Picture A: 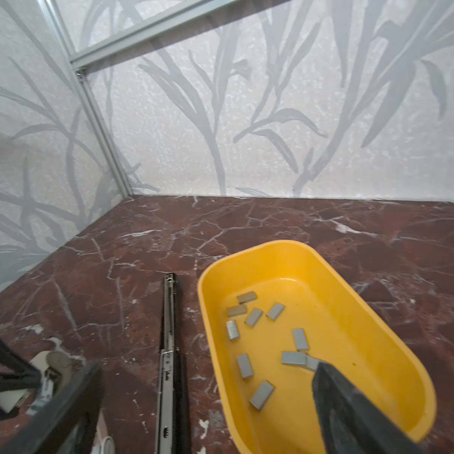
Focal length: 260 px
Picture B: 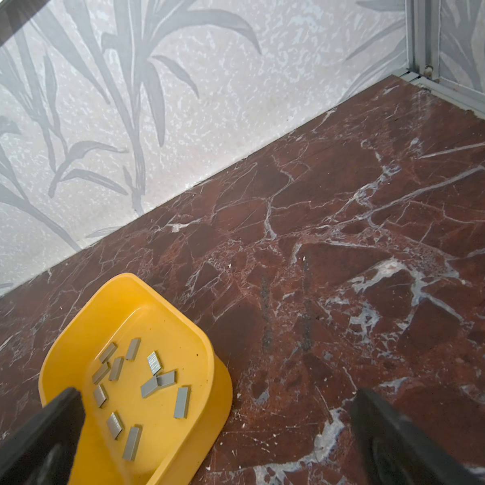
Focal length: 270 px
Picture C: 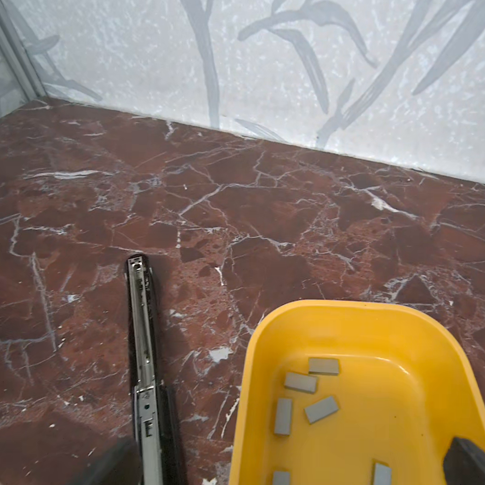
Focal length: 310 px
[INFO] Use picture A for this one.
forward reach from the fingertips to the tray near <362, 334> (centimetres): 13.1
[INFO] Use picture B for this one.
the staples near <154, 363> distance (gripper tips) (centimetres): 26.5
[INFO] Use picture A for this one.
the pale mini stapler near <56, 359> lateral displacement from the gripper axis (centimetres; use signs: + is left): +14.1
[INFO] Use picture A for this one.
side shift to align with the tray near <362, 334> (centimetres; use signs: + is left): -16.9
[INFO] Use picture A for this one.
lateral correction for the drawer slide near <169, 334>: left
